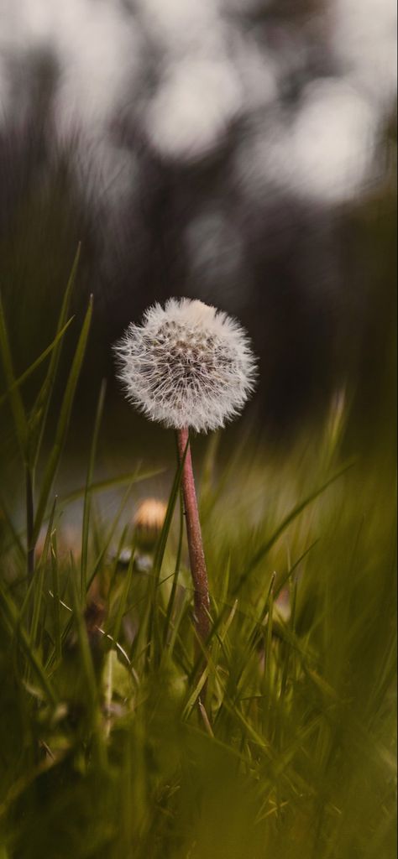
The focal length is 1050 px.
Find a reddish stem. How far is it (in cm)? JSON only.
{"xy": [194, 538], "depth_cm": 34.1}
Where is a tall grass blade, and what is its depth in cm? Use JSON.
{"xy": [62, 424], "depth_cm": 28.6}
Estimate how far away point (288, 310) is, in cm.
44.3
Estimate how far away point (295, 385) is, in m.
0.414
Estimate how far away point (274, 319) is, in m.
0.434
